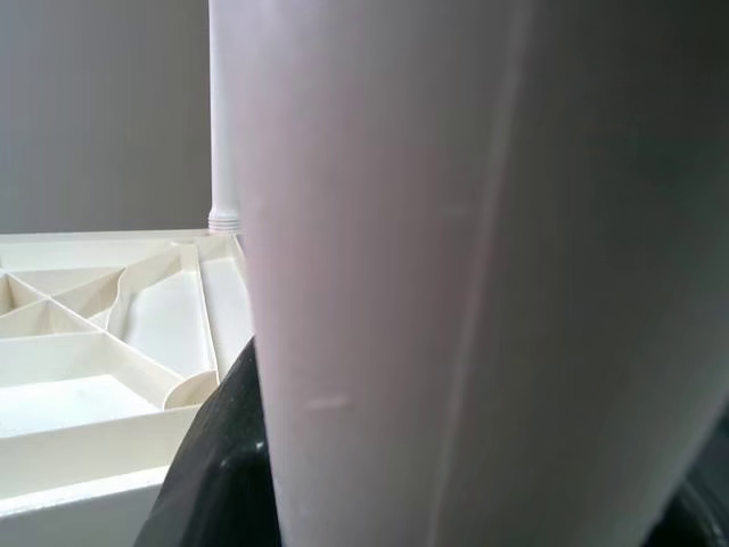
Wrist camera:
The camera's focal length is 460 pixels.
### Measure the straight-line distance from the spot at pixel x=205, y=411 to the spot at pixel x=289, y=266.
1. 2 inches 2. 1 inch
2. 1 inch

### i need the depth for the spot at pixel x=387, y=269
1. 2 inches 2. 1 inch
1. 2 inches

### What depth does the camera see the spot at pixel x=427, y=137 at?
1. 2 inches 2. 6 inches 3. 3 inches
1. 2 inches

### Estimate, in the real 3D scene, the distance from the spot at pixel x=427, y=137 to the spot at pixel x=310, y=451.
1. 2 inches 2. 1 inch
1. 2 inches

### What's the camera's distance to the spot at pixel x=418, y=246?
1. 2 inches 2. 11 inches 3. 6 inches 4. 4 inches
1. 2 inches

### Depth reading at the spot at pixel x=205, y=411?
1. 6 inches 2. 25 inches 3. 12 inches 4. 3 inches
4. 3 inches

